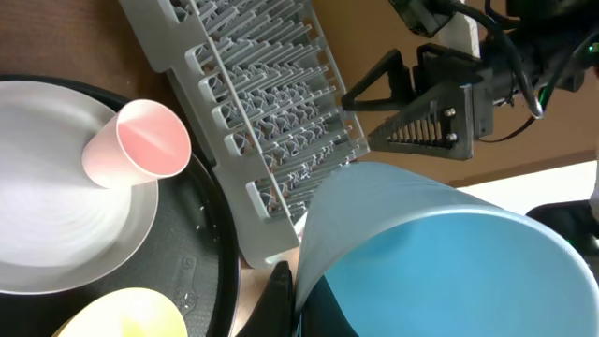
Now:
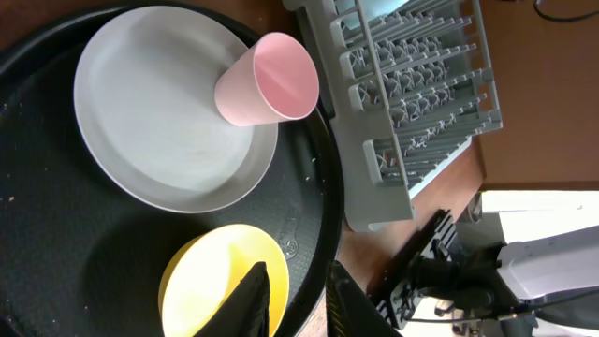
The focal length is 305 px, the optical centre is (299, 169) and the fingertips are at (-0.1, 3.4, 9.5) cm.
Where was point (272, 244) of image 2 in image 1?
[166, 303]
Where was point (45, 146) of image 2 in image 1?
out of view
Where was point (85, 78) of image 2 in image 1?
out of view
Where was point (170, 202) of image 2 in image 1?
[34, 284]
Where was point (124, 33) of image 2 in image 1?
out of view
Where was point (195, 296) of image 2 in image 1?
out of view
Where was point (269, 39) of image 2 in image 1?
[132, 107]
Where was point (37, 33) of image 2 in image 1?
out of view
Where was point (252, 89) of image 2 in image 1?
[120, 154]
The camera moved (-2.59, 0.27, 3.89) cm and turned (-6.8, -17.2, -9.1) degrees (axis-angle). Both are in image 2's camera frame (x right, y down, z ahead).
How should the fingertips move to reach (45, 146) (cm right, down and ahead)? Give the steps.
In image 1: out of view, so can't triangulate
Estimated depth ≈ 21.8 cm
Right of the camera ≈ -18.5 cm
Down from the camera ≈ -1.7 cm
Offset = (right, down, depth) - fingertips = (-18.5, -1.7, 21.8) - (-0.1, 3.4, 9.5) = (-18.4, -5.1, 12.3) cm
Between the fingers? no
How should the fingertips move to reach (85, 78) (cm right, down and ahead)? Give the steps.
In image 1: out of view, so can't triangulate
Estimated depth ≈ 22.7 cm
Right of the camera ≈ -16.2 cm
Down from the camera ≈ -6.9 cm
Offset = (right, down, depth) - fingertips = (-16.2, -6.9, 22.7) - (-0.1, 3.4, 9.5) = (-16.1, -10.3, 13.2) cm
Between the fingers? no
